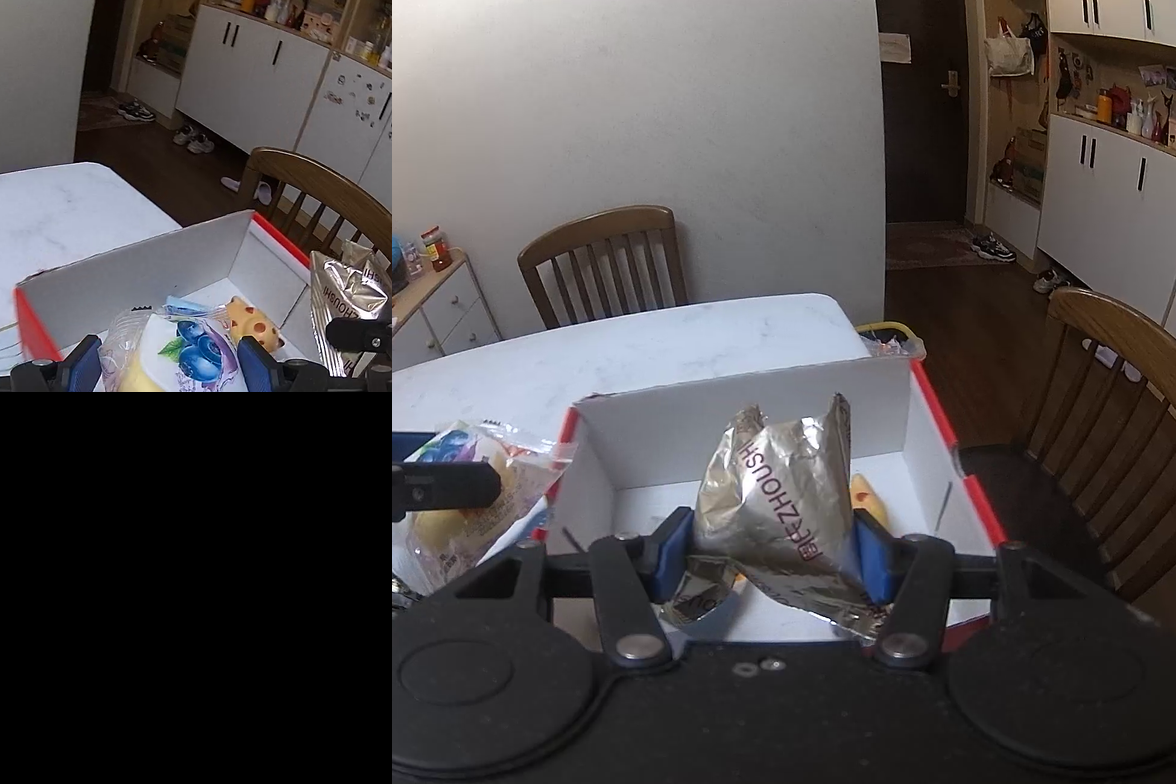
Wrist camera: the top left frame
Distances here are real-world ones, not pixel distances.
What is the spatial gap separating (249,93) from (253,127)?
0.684ft

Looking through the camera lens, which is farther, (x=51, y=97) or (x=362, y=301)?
(x=51, y=97)

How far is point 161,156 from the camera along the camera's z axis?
8.167 ft

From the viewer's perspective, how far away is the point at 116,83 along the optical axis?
3.144 meters

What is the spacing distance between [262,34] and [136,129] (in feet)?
3.773

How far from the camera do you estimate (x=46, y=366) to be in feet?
0.312

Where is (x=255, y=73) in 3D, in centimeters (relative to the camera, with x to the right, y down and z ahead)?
(35.9, -73.4, 219.1)

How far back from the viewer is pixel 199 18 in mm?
2410

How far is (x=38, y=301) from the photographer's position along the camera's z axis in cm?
28.5

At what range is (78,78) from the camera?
1268 mm

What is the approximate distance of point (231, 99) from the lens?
2367mm

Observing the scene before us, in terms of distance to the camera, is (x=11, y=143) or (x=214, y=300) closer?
(x=214, y=300)

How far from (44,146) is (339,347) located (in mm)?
1317

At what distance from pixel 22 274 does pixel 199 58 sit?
7.624 ft

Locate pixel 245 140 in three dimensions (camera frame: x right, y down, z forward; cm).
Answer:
(30.7, -34.5, 234.9)

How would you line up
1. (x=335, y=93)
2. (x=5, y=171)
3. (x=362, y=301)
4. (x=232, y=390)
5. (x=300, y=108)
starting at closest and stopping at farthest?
1. (x=232, y=390)
2. (x=362, y=301)
3. (x=5, y=171)
4. (x=335, y=93)
5. (x=300, y=108)

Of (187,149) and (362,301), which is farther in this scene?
(187,149)

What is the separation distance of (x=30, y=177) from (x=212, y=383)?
541mm

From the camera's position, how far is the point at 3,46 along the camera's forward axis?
39.71 inches

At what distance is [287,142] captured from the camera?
213.0cm

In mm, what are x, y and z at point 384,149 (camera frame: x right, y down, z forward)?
(924, -254, 1720)

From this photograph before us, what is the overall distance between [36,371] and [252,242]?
0.379 metres

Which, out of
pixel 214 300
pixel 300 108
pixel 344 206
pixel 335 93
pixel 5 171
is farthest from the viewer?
pixel 300 108
